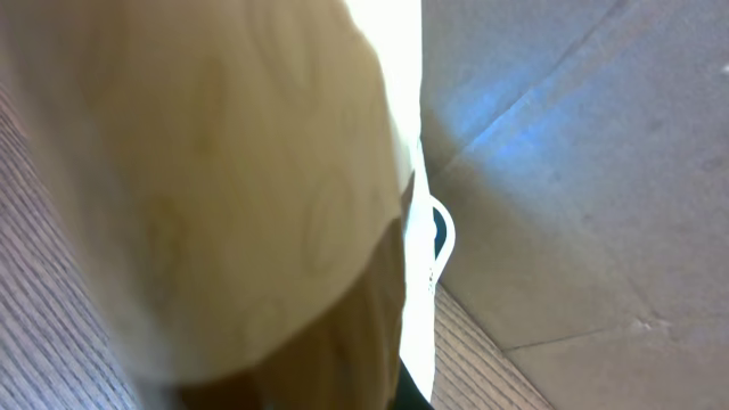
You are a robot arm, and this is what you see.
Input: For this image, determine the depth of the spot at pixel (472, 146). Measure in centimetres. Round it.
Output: Approximately 22 cm.
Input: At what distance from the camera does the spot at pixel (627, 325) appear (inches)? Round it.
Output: Around 8 in.
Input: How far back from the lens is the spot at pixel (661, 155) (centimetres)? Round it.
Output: Roughly 16 cm.
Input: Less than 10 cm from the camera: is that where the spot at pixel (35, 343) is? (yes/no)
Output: no
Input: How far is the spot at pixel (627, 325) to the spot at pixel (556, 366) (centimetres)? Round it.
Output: Approximately 7 cm.
